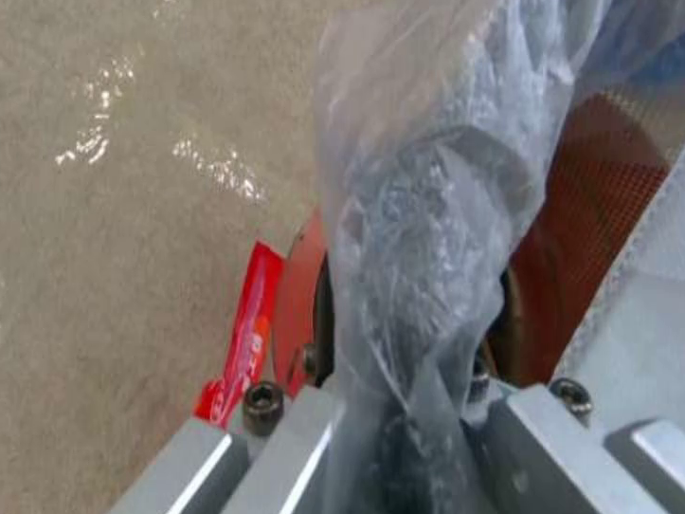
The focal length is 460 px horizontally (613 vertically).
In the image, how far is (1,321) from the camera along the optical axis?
1.254 ft

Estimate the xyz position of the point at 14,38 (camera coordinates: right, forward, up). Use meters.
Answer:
(-0.329, 0.458, 0.164)

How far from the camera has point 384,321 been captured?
0.088 metres

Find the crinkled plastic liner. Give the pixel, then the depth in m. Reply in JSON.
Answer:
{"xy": [423, 232], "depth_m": 0.092}

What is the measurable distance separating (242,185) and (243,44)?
0.145 metres

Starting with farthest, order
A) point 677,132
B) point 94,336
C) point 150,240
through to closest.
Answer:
point 150,240 → point 94,336 → point 677,132

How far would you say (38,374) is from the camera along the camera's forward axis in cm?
38.1

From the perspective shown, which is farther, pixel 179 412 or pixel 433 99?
pixel 179 412

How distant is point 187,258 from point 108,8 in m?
0.237

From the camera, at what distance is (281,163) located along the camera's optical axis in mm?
528

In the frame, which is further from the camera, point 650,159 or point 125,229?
point 125,229

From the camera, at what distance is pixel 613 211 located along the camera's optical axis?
0.451 ft

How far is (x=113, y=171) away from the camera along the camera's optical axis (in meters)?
0.455

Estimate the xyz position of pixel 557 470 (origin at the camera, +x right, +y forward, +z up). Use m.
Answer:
(0.035, 0.074, -0.026)

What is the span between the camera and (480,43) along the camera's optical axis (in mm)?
85

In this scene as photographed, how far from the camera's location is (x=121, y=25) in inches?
19.94

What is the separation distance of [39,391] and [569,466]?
0.423 metres

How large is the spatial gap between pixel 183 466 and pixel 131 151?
0.449m
